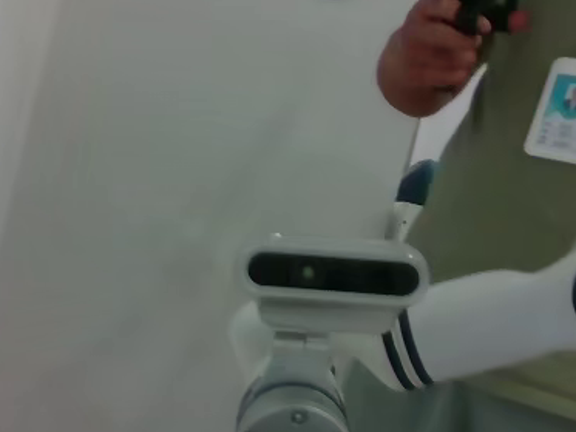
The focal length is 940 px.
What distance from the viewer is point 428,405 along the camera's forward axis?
95.9 centimetres

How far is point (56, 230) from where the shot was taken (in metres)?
1.551

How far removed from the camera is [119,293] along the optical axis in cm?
159.2

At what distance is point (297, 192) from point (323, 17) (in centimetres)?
29.6

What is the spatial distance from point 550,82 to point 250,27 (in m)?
0.769

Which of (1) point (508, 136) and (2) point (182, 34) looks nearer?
(1) point (508, 136)

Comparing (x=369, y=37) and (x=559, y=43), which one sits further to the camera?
(x=369, y=37)

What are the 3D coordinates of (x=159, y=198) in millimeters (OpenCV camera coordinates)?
(-217, -31, 1589)

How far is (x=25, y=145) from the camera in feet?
4.979

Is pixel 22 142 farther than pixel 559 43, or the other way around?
pixel 22 142

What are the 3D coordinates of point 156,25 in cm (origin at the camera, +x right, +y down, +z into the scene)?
(-21.5, -31.3, 154.8)

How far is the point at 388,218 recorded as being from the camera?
169.5 centimetres

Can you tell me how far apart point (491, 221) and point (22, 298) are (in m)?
0.887

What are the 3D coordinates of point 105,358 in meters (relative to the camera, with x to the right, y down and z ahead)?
(-0.315, 0.248, 1.600)

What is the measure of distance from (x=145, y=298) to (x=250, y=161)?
299 mm

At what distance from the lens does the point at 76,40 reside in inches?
59.78

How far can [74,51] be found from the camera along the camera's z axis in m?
1.520

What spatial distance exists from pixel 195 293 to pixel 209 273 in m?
0.043

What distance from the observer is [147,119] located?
156.6 cm

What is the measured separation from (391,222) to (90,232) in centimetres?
53.3

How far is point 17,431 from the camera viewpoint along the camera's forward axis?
1.578m
